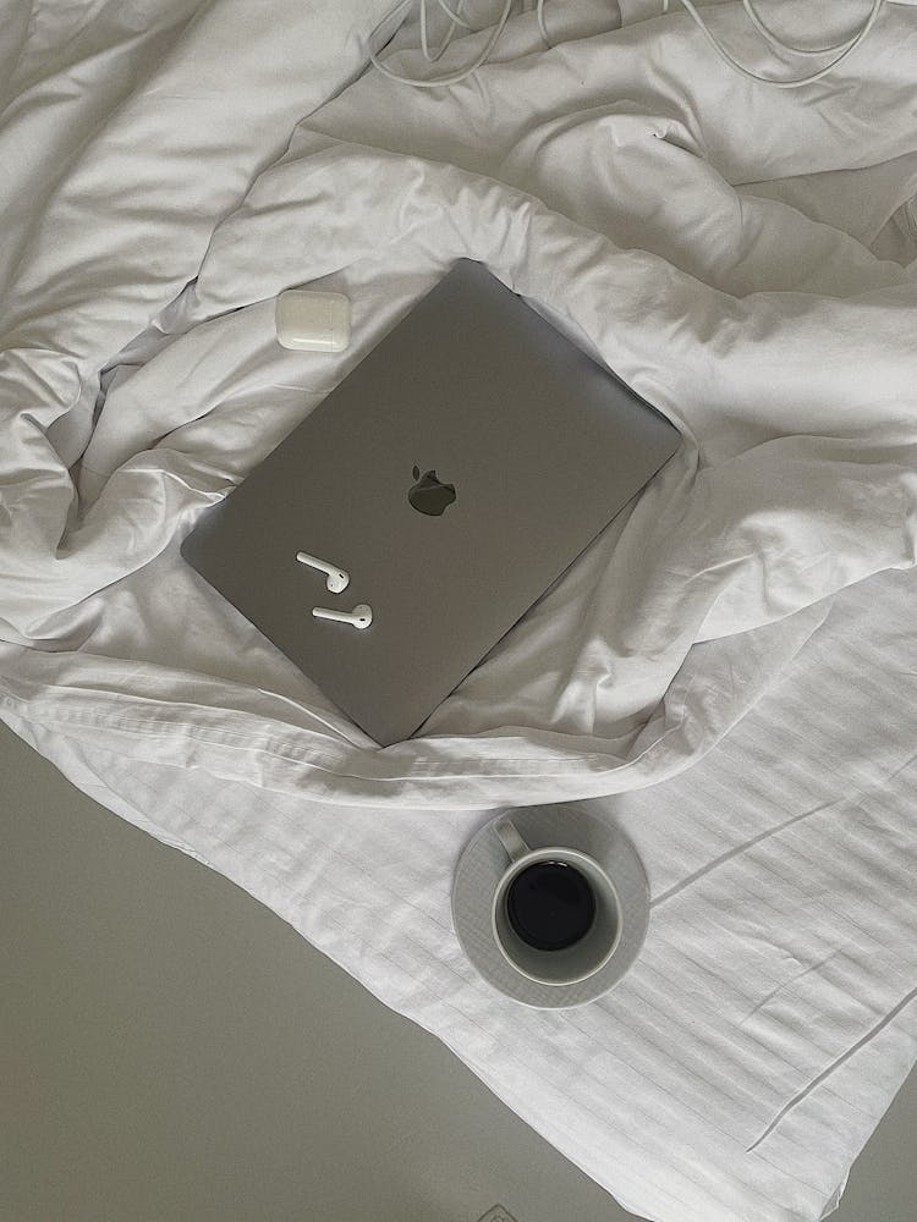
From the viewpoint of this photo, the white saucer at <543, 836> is 1136 millimetres away.
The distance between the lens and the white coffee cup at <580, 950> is 1099 millimetres.
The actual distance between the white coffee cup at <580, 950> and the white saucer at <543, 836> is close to 84 millimetres.
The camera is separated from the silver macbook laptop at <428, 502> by 1171 millimetres.
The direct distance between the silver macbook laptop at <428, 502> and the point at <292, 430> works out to 121 millimetres.
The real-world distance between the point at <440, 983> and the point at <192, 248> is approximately 568 millimetres.
